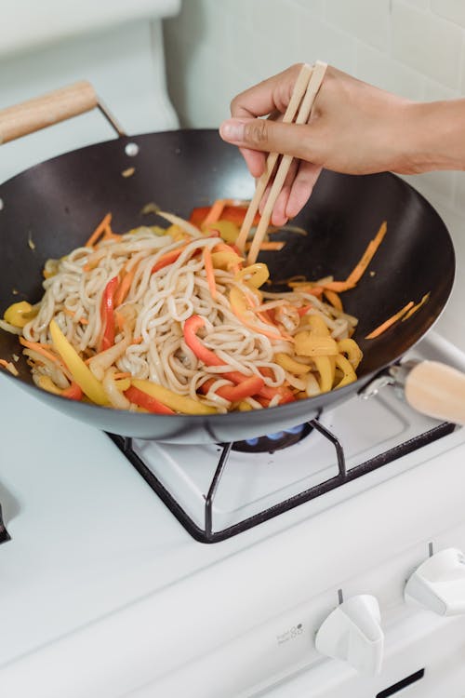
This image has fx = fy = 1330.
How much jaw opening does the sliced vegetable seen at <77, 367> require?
1.3 centimetres
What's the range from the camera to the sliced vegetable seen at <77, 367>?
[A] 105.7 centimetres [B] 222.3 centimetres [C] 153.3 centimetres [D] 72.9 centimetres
A
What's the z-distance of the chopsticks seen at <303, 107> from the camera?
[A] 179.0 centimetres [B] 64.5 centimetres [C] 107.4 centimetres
C
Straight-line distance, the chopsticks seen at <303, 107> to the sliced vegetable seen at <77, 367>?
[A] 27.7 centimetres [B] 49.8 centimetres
A
